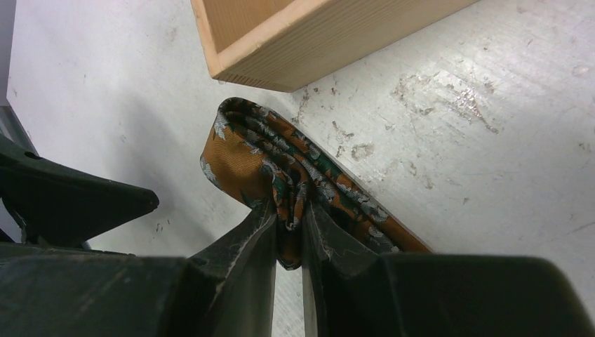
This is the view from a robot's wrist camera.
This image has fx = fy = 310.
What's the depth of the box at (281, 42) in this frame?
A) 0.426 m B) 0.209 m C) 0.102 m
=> C)
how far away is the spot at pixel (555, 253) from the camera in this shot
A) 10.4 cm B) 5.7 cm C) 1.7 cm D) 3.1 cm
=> A)
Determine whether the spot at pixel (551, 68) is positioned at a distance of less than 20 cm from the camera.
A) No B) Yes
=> B)
